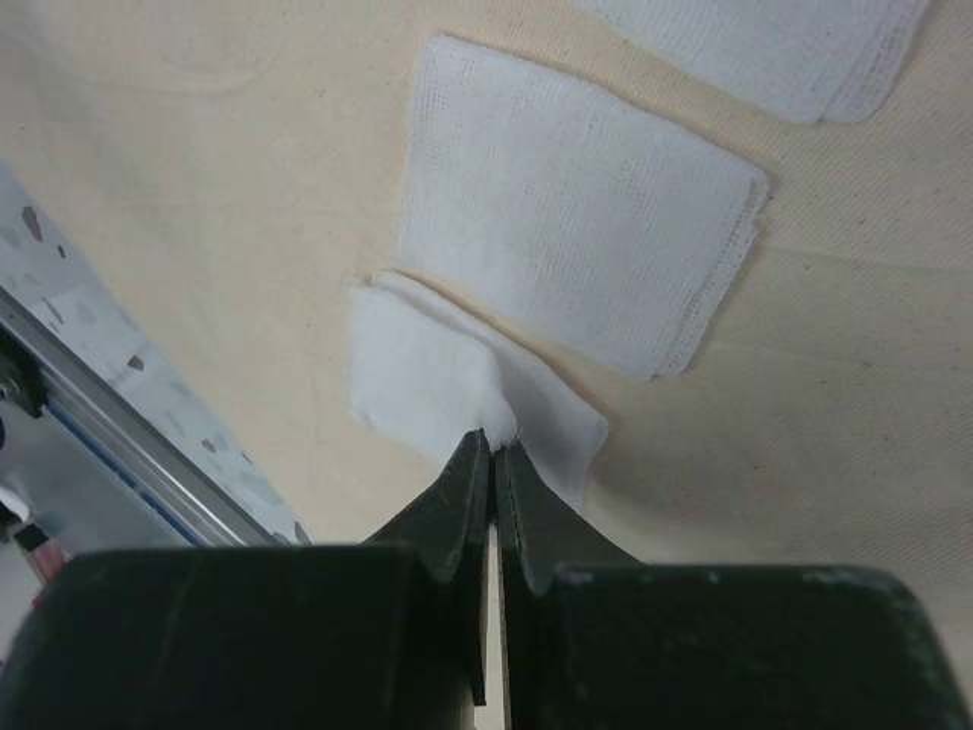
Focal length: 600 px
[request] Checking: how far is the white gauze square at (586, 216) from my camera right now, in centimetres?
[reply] 11.0 centimetres
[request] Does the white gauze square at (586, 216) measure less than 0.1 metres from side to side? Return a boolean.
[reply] true
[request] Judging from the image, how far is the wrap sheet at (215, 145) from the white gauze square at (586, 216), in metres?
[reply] 0.106 metres
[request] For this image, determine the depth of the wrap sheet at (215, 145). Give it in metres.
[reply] 0.155 metres
